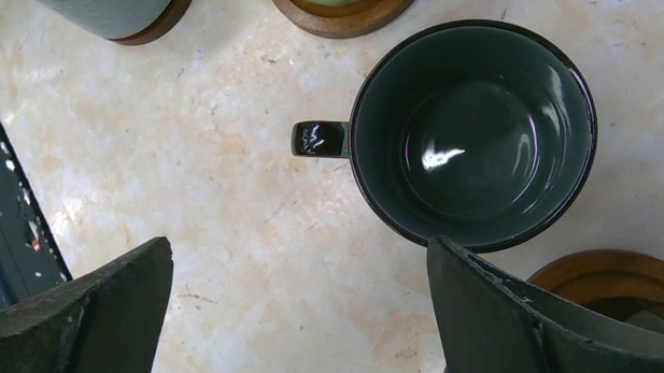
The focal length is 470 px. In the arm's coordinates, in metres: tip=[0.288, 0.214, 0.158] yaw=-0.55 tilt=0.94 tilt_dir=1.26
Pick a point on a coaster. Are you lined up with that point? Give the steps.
Coaster: pixel (636, 283)
Going straight down, the gripper lands at: (376, 225)
Offset right in the picture: about 0.133 m
Offset up in the picture: about -0.026 m
Picture right, in the arm's axes = (cos(yaw), sin(yaw)) = (cos(-0.55), sin(-0.55)) = (0.853, -0.523)
Picture up, in the arm's axes = (-sin(yaw), cos(yaw)) = (0.523, 0.853)
Move = offset right * picture right + offset up * picture up = 0.133 * (0.853, -0.523) + (-0.026) * (0.523, 0.853) = (0.100, -0.092) m
Goal = tip + move = (0.288, 0.214) + (0.100, -0.092) = (0.388, 0.122) m
Length of the move = sqrt(0.100^2 + (-0.092)^2) = 0.136 m
Lined up (within 0.02 m)? 0.136 >= 0.02, so no
